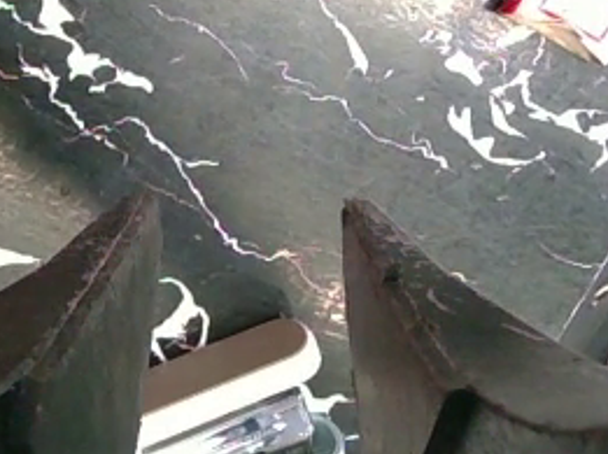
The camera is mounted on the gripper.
Query: What depth would a depth sensor at the camera report for point column 248, row 387 (centimeters)?
Result: 28.1 cm.
Query: Which would the camera see as farther away: point column 320, row 282 or point column 464, row 313?
Result: Point column 320, row 282.
Query: How far into the scene is point column 136, row 387, counting from the camera (centimeters)?
Result: 12.9 cm.
Query: Tell me if point column 269, row 364 is beyond 10 cm from the camera.
Result: Yes.
Query: Please tell me the depth of point column 140, row 5 as seen from the camera. Answer in centimeters.
Result: 26.1 cm.
Query: What's the as-the-crow-flies distance from point column 208, row 10 to point column 248, row 387 (centimeters)?
Result: 11.4 cm.
